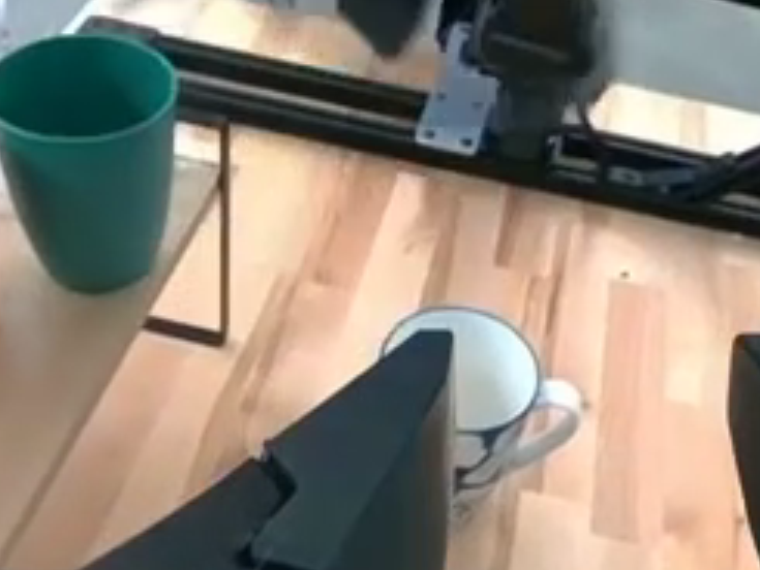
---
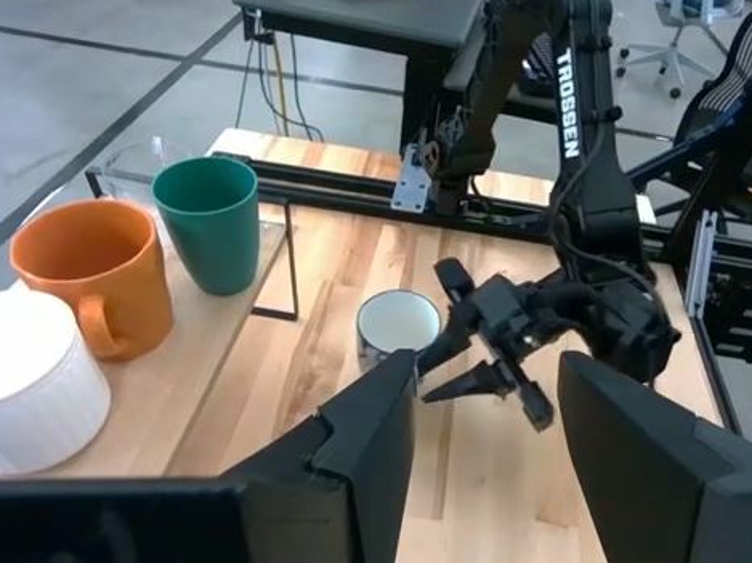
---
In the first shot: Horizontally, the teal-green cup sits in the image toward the left.
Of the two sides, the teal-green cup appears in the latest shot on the left.
